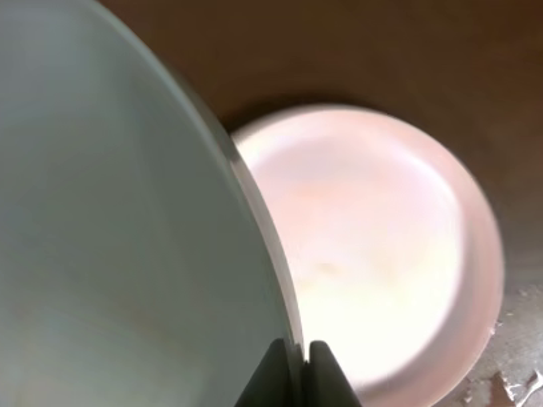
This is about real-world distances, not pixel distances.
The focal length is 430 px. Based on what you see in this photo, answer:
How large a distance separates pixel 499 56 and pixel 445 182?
84 millimetres

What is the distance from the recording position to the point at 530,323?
0.255 metres

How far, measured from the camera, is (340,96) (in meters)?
0.257

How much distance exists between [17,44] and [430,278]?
22.9 centimetres

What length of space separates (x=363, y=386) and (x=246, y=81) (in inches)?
7.82

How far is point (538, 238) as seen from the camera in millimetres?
252

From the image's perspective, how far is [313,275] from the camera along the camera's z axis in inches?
10.28

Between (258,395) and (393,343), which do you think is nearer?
(258,395)

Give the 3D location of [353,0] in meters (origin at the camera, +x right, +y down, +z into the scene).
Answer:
(0.049, -0.121, 0.254)

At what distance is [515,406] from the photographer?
0.258 metres

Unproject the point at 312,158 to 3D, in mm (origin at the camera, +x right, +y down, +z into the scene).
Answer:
(24, -26, 255)

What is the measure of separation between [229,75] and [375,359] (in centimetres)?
19.6

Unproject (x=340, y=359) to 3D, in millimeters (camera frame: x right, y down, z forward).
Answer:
(42, 96, 262)

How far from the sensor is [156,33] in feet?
0.867

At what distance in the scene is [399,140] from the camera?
24.5 cm

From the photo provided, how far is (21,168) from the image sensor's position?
134mm

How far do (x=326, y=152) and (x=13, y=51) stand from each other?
16.7 centimetres

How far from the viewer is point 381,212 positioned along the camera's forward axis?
253mm

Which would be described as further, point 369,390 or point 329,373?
point 369,390

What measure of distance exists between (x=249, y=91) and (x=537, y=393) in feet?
0.845

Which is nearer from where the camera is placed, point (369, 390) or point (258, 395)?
point (258, 395)
